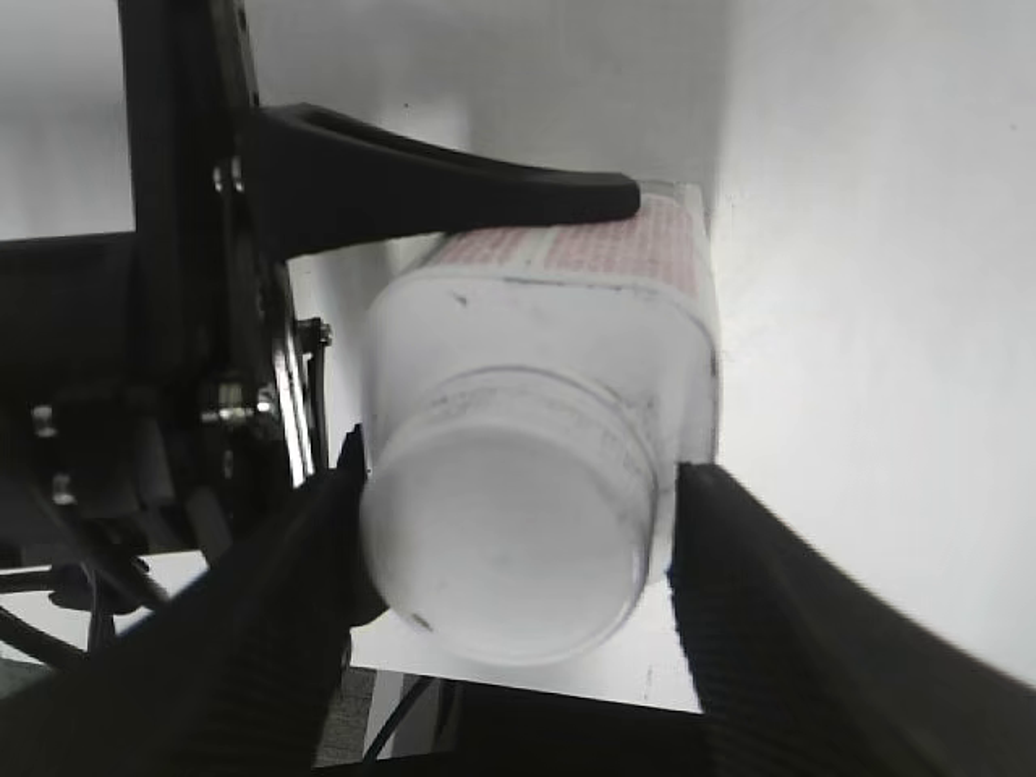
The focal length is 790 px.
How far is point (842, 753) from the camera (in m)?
0.066
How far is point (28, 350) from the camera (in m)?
0.124
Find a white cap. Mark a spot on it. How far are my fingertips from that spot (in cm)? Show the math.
Where the fingertips would meet: at (514, 525), depth ~ 12.1 cm
White cap: at (510, 559), depth ~ 9.6 cm
Forward = object depth - fingertip depth = 9.6 - 12.1 = -2.5 cm
Right of the fingertips ~ 0.0 cm
Down from the fingertips ~ -0.1 cm
Straight-line distance = sqrt(forward**2 + right**2 + down**2) = sqrt((-2.5)**2 + 0.0**2 + (-0.1)**2) = 2.5 cm
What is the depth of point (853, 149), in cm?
18.9
